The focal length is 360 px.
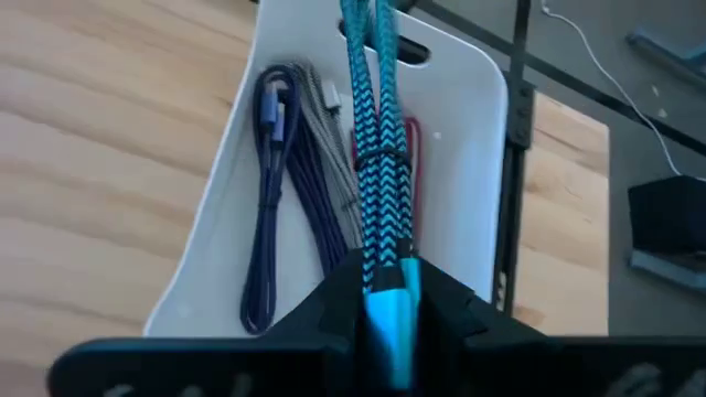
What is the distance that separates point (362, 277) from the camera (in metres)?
0.084

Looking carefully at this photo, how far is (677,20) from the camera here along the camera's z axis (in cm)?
202.6

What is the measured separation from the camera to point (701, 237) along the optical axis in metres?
1.300

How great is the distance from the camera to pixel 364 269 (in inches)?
2.98

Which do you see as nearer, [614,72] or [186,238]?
[186,238]

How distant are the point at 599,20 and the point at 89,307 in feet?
7.728

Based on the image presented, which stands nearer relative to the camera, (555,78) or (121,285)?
(121,285)

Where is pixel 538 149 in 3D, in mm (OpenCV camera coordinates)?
(170, -46, 320)

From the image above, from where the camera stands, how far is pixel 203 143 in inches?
8.93

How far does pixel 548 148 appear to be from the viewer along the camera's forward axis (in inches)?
12.78

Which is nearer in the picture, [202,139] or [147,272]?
[147,272]

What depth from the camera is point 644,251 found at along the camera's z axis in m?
1.439

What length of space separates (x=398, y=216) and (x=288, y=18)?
168 mm

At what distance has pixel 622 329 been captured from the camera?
4.333 feet

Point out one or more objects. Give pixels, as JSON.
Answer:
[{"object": "purple cable", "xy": [270, 199]}, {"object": "light blue cable", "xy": [377, 143]}, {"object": "grey cable", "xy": [331, 154]}]

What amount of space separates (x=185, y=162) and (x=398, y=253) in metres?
0.187

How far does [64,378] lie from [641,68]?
8.032ft

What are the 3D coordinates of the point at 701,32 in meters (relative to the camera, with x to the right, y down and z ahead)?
(2.034, -0.975, 2.067)
